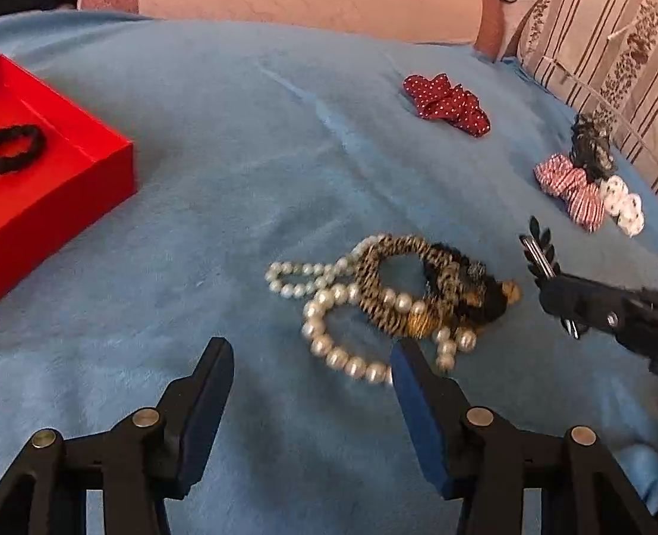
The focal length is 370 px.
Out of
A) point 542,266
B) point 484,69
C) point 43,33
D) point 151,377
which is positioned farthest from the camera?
point 484,69

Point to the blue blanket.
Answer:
(256, 163)

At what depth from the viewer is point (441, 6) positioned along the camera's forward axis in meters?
0.529

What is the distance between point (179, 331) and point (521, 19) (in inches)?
34.58

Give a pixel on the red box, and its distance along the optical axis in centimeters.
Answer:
(74, 113), 17.2 centimeters

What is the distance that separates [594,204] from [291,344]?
1.102 feet

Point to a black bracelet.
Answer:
(8, 147)

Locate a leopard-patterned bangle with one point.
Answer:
(406, 282)

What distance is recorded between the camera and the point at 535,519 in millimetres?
119

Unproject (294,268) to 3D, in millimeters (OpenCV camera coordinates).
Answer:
(-17, 1, 185)

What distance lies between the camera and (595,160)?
1.282ft

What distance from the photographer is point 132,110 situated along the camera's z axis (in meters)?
0.231

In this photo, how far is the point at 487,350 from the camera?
0.189 m

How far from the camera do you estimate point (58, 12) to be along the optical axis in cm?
28.8

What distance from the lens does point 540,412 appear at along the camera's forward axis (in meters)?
0.169

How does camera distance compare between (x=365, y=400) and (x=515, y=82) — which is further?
(x=515, y=82)

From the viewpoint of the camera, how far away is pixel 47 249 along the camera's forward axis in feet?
0.468

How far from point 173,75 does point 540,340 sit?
0.360m

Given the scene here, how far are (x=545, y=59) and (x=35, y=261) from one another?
852mm

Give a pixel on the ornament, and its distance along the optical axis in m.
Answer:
[536,241], 0.158 m

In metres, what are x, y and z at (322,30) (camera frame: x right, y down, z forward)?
(-0.006, -0.349, 0.459)

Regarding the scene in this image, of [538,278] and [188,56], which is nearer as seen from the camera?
[538,278]
